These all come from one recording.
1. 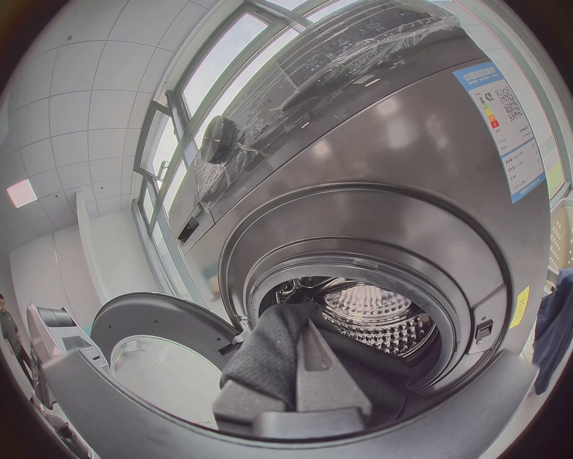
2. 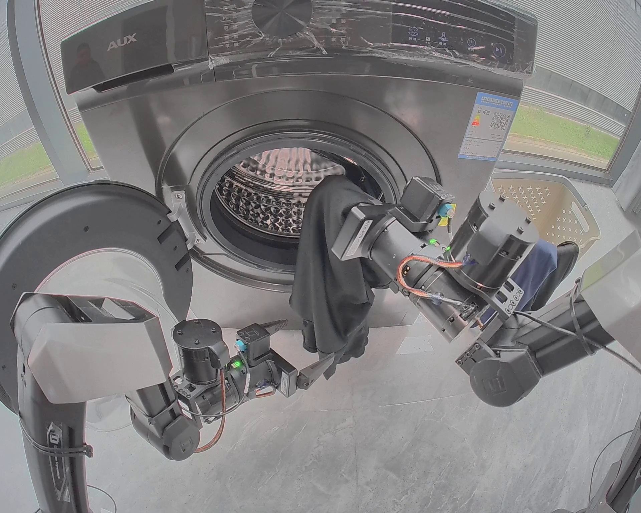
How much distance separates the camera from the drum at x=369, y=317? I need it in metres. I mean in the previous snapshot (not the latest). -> 0.430
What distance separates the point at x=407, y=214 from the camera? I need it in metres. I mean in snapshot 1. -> 0.102
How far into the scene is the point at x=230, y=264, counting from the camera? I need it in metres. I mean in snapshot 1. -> 0.242
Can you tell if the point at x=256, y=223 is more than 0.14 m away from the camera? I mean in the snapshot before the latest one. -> yes
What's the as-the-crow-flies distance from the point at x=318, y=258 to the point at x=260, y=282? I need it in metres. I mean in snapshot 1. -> 0.099
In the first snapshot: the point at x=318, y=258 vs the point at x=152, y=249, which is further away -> point at x=152, y=249
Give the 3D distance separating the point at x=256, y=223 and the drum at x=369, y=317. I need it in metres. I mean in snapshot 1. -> 0.493
